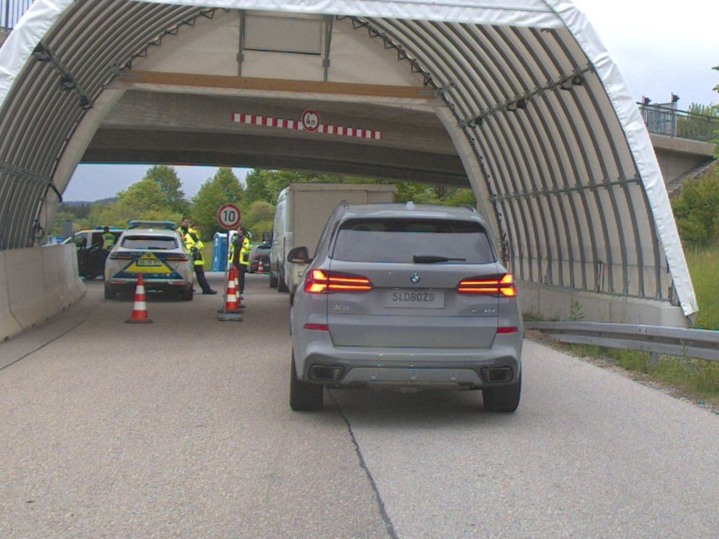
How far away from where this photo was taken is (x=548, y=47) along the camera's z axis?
18613mm

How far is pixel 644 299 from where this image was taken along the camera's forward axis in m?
17.7

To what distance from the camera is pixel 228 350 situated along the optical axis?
1509 centimetres

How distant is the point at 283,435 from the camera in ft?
28.9

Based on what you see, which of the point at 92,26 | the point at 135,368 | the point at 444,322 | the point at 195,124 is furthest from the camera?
the point at 195,124

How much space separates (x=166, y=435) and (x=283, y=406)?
1.61 metres

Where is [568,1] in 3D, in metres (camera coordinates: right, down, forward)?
(3.02, -3.69, 16.39)

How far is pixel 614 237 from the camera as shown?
19.5 m

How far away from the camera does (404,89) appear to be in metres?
26.2

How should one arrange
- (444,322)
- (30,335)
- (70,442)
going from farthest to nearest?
(30,335), (444,322), (70,442)

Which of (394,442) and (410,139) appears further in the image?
(410,139)

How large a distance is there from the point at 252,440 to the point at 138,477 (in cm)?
136

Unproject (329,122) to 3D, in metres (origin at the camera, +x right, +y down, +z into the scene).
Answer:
(-1.00, -4.81, 39.58)

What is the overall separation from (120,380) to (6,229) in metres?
10.3

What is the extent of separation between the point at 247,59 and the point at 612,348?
13.2m

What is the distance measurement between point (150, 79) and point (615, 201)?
1124 centimetres

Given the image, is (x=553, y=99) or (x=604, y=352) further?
(x=553, y=99)

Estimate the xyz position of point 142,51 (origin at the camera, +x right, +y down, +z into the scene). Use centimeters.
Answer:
(-464, -448, 2523)

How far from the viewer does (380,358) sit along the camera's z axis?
906 cm

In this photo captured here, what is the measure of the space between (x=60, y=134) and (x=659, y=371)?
14300 mm

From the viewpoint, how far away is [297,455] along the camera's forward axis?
26.1ft

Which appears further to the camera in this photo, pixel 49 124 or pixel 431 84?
pixel 431 84

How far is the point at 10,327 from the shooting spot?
16529 millimetres
